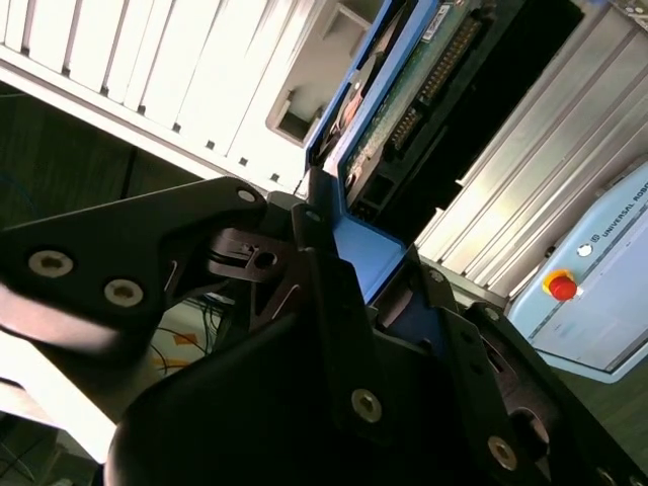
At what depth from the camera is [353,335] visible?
7.9cm

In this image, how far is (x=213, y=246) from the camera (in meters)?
0.103

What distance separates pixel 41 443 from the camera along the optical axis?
70.95 inches

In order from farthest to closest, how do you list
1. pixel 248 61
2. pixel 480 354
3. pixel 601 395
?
1. pixel 601 395
2. pixel 248 61
3. pixel 480 354

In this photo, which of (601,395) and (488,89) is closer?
(488,89)

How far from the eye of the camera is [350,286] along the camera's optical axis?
0.092m

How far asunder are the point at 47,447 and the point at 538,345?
2156 mm

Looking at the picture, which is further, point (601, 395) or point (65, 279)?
point (601, 395)

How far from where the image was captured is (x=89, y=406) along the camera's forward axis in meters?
0.063

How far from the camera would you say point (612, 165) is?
17.77 inches

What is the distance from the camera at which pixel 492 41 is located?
0.105 metres

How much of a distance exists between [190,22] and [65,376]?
1.330 ft

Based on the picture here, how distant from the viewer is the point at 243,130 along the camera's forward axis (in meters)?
0.438

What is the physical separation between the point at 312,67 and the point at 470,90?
317mm

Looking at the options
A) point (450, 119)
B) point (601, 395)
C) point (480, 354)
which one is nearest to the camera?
point (480, 354)

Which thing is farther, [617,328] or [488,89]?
[617,328]

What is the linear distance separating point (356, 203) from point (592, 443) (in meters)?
0.087

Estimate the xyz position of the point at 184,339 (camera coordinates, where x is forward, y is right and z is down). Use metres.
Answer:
(1.498, -0.517, 0.372)

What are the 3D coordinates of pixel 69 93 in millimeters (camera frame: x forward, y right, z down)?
(424, -271, -157)

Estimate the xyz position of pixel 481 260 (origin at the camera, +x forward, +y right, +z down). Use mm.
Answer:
(519, 206, 26)

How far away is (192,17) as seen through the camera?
382 millimetres

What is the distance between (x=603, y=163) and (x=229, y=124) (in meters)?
0.423

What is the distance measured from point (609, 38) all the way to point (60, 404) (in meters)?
0.507
